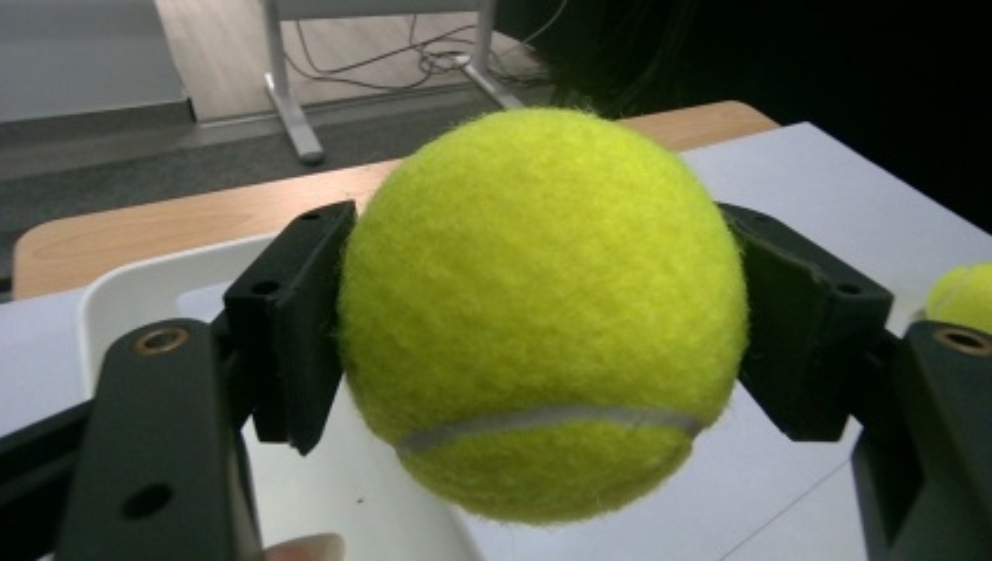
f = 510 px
Judging by the image, how wide do you think the tennis ball at pixel [541, 302] is? Answer in a sentence.
Measured across, the tennis ball at pixel [541, 302] comes to 5.3 cm.
How much distance separates the camera from the tennis ball at pixel [541, 302]? Answer in a sentence.
The camera depth at the tennis ball at pixel [541, 302] is 5.2 cm.
